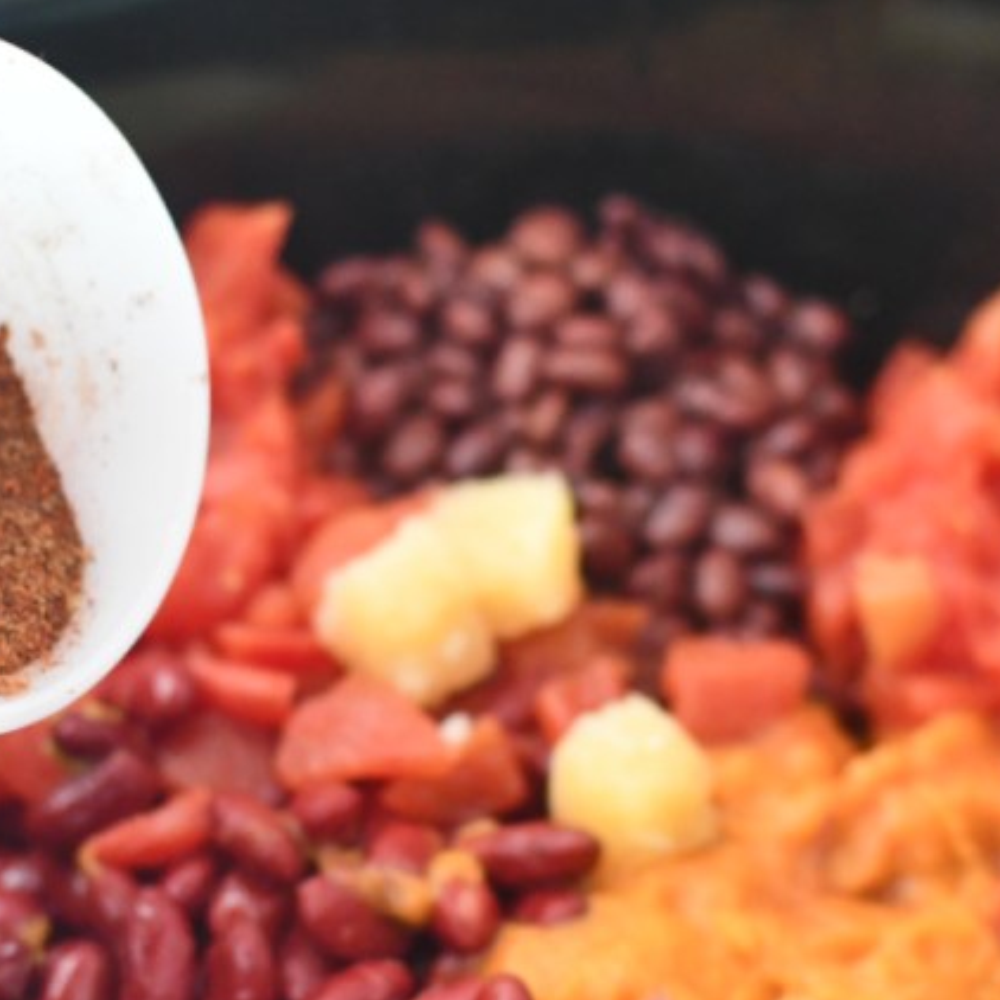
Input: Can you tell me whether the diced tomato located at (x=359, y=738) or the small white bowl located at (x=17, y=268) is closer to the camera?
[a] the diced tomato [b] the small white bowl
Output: b
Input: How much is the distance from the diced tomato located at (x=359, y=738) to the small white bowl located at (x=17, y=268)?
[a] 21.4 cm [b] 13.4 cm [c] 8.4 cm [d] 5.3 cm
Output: c
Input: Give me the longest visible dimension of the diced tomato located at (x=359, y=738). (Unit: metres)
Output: 0.019 m
